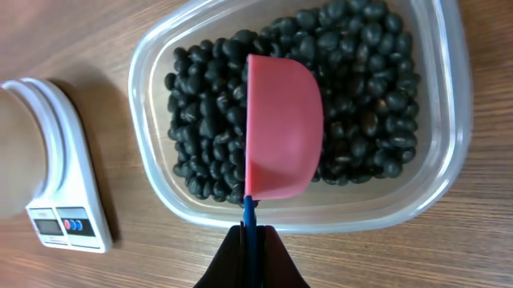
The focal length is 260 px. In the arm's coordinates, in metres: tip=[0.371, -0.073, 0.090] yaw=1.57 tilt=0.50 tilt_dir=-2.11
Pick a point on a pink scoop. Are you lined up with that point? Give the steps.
Pink scoop: at (284, 138)
Going straight down, the gripper lands at: (315, 168)
Gap right in the image ≈ 0.002 m
Gap up in the image ≈ 0.033 m
Image right, in the arm's axes = (cos(yaw), sin(yaw)) = (cos(1.57), sin(1.57)) = (0.001, 1.000)
Image up, in the arm's axes = (-sin(yaw), cos(yaw)) = (-1.000, 0.001)
Move = gap right · image right + gap up · image up = 0.002 · (0.001, 1.000) + 0.033 · (-1.000, 0.001) = (-0.033, 0.002) m
Goal = tip + move = (0.371, -0.073) + (-0.033, 0.002) = (0.338, -0.071) m
Length of the move = √((-0.033)² + 0.002²) = 0.033 m
Lined up (within 0.02 m)? 0.033 ≥ 0.02, so no
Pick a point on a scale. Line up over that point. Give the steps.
Scale: at (65, 211)
Going straight down, the gripper lands at: (315, 168)
Gap right in the image ≈ -0.298 m
Gap up in the image ≈ -0.090 m
Image right, in the arm's axes = (cos(yaw), sin(yaw)) = (cos(1.57), sin(1.57)) = (0.001, 1.000)
Image up, in the arm's axes = (-sin(yaw), cos(yaw)) = (-1.000, 0.001)
Move = gap right · image right + gap up · image up = -0.298 · (0.001, 1.000) + (-0.090) · (-1.000, 0.001) = (0.090, -0.298) m
Goal = tip + move = (0.371, -0.073) + (0.090, -0.298) = (0.461, -0.371) m
Length of the move = √(0.090² + (-0.298)²) = 0.311 m
Lined up before the move (within 0.02 m)? 0.311 ≥ 0.02, so no
